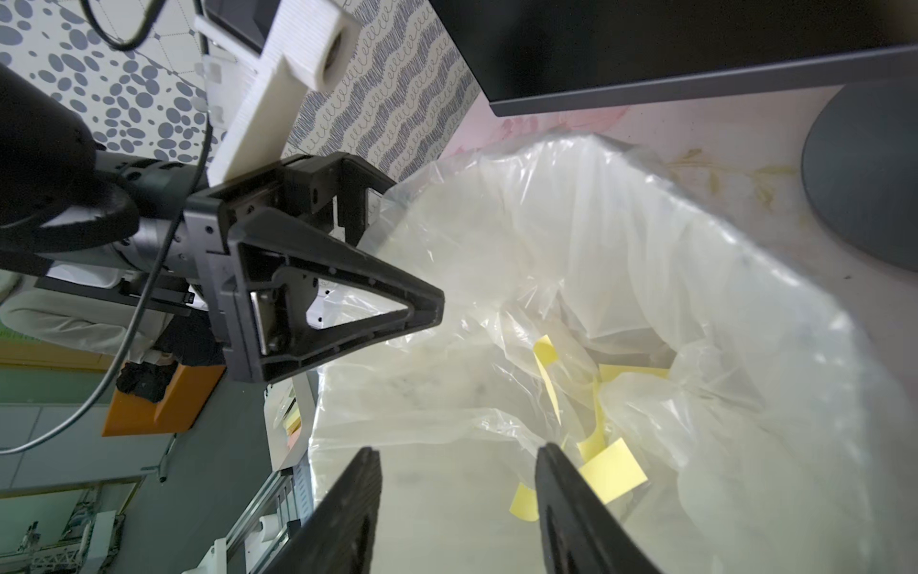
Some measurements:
Would lining up on the yellow note @ (524, 507) mean heading right? Reply YES or NO.
Answer:
YES
I'd like the distance from the camera to the yellow note @ (524, 507).
Answer:
Roughly 0.207 meters.
Give the up/down error between the gripper's forward axis and the yellow note @ (524, 507), measured in the wrist camera view.
Answer:
A correction of 0.126 meters down.
